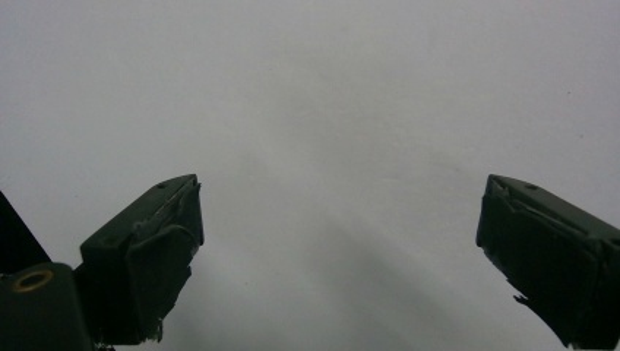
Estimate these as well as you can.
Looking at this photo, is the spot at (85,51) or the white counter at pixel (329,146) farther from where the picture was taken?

When the spot at (85,51) and the white counter at pixel (329,146) are compared by camera distance, the farther is the spot at (85,51).

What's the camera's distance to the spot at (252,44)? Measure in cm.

The spot at (252,44) is at a depth of 18.8 centimeters.

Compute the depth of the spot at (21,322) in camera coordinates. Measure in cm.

Along the camera's viewing axis, the spot at (21,322) is 5.1 centimeters out.

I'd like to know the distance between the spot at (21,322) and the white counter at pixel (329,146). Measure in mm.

Going straight from the spot at (21,322) to the white counter at pixel (329,146) covers 129 millimeters.

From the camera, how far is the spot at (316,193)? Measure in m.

The depth of the spot at (316,193) is 0.151 meters.

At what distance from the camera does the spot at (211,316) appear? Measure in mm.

In this image, the depth of the spot at (211,316) is roughly 130 millimeters.

